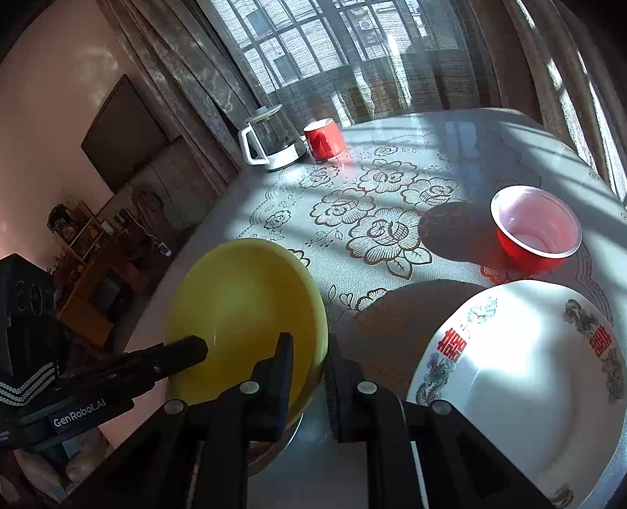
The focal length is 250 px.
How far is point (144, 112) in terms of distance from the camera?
3.442 feet

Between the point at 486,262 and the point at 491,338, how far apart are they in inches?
4.50

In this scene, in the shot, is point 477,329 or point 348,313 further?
point 348,313

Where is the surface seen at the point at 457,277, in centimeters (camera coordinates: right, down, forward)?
(15.6, 2.2, 23.5)

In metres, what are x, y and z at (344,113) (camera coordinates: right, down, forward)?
(0.138, -0.628, 0.964)

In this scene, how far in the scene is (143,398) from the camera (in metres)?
0.272

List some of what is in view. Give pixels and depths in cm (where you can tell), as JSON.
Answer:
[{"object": "small red bowl", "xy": [537, 230]}, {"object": "yellow plate", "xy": [240, 314], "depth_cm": 16.3}]

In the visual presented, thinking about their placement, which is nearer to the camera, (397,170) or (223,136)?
(397,170)

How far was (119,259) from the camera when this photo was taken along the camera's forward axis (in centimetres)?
204.1

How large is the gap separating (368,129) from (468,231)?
51.5 centimetres

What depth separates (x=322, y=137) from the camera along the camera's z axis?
0.532 meters

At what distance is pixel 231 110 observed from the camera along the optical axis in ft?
2.994

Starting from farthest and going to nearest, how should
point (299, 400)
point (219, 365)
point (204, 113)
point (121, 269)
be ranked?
point (121, 269)
point (204, 113)
point (219, 365)
point (299, 400)

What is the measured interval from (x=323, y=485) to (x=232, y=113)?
1.189m

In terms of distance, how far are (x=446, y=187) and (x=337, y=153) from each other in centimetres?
30.5

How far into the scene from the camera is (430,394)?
0.431ft

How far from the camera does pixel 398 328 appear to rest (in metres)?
0.225

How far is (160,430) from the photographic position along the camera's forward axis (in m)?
0.048
